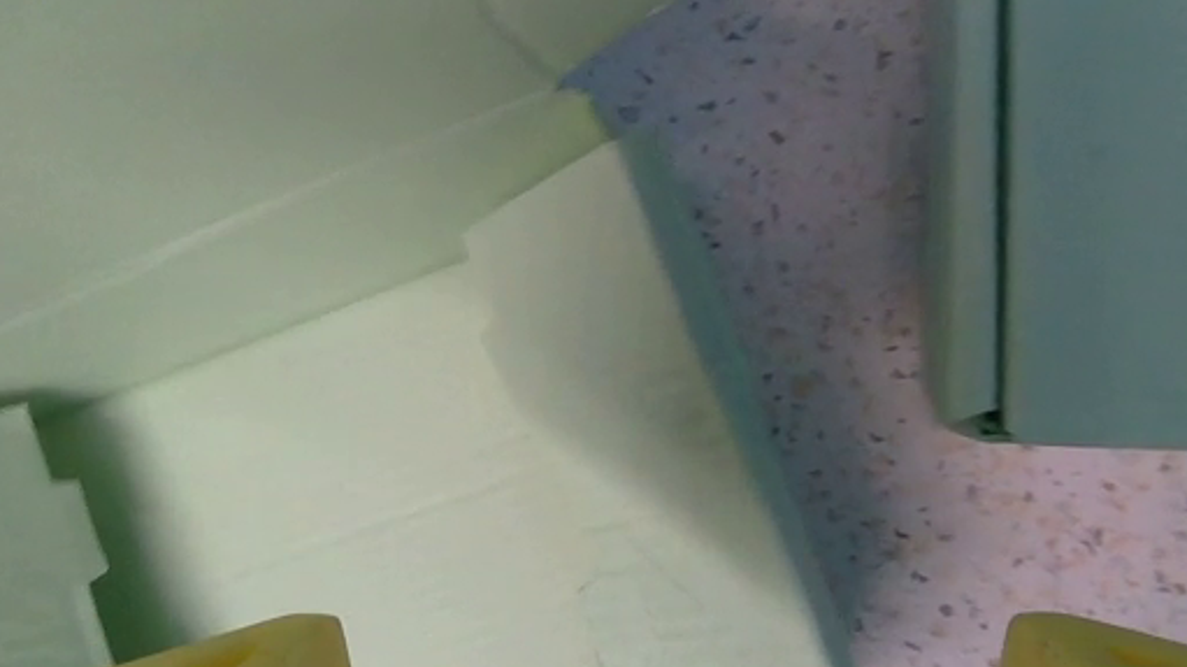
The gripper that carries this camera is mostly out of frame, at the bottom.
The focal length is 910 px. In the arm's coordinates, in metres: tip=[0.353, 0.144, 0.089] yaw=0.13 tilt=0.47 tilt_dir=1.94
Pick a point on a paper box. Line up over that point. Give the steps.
Paper box: pixel (1162, 231)
Going straight down, the gripper lands at: (702, 563)
Offset right in the image ≈ 0.061 m
Offset up in the image ≈ 0.045 m
Image right, in the arm's axes = (cos(yaw), sin(yaw)) = (cos(0.13), sin(0.13)) = (0.992, 0.130)
Image up, in the arm's axes = (-sin(yaw), cos(yaw)) = (-0.130, 0.992)
Move = offset right × image right + offset up × image up = 0.061 × (0.992, 0.130) + 0.045 × (-0.130, 0.992) = (0.055, 0.053) m
New position = tip + move = (0.353, 0.144) + (0.055, 0.053) = (0.408, 0.197) m
Length of the move = √(0.055² + 0.053²) = 0.076 m
Lined up to begin with (within 0.02 m)? 0.076 ≥ 0.02, so no
